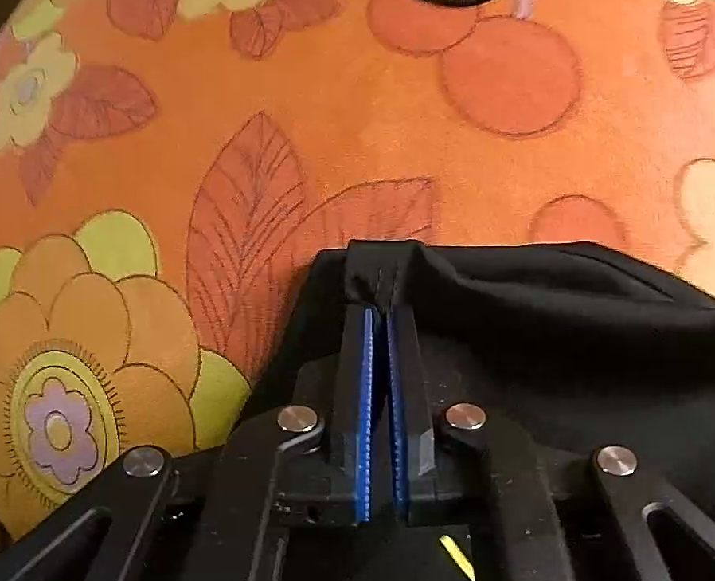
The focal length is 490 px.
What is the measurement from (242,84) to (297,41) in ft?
0.088

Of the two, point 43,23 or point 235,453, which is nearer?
point 235,453

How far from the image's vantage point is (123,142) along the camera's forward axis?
17.4 cm

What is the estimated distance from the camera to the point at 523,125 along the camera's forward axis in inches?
5.80

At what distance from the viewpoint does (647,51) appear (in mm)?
142

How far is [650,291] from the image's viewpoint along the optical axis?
12.4cm

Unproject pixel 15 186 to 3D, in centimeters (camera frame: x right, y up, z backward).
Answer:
(-15.9, 4.0, -18.4)

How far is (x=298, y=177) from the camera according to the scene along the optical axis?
15.8 cm

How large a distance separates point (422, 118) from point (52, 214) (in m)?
0.154

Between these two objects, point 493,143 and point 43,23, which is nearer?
point 493,143

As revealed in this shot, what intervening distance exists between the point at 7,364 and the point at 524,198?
213 mm

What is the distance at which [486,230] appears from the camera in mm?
145

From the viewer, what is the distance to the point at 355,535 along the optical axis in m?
0.128

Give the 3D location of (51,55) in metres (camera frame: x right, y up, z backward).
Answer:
(-0.159, 0.111, -0.194)

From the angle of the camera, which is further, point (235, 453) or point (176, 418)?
point (176, 418)

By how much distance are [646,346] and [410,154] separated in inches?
3.65

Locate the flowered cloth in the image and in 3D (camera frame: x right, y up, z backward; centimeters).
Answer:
[447,75], at (3.1, 7.2, -15.4)

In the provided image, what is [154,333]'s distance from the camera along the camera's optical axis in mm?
159
